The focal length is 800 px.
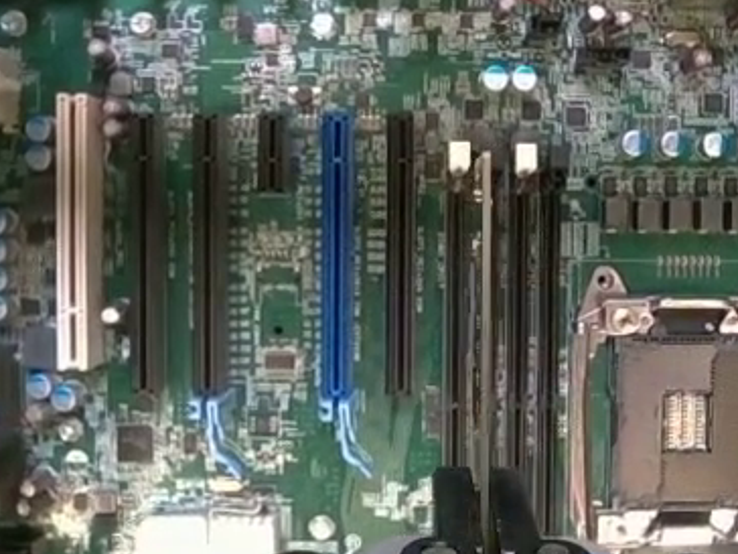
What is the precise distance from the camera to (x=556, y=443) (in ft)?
0.862

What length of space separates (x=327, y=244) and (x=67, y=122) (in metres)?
0.088

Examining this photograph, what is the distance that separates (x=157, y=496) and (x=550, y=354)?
0.138m

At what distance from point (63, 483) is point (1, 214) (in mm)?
91

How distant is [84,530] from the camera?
0.894ft

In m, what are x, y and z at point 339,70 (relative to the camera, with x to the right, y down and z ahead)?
(-0.009, -0.068, 0.260)

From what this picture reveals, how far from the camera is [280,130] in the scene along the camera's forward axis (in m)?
0.251

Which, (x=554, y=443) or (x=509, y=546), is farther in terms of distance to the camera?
(x=554, y=443)

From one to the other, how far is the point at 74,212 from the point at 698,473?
0.717ft

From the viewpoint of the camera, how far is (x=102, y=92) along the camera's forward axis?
263 mm

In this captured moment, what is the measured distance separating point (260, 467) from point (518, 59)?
15.9 centimetres

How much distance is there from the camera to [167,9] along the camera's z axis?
261mm

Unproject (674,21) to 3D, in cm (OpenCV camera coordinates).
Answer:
(10.1, -8.5, 25.5)

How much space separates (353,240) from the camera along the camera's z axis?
0.860 ft

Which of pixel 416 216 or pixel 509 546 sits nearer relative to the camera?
pixel 509 546

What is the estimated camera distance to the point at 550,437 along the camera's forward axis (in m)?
0.260

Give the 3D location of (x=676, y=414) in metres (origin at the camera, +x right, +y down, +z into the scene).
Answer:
(0.102, 0.046, 0.261)

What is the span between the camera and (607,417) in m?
0.263

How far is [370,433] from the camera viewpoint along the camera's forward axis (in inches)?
10.50

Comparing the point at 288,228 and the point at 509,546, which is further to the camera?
the point at 288,228
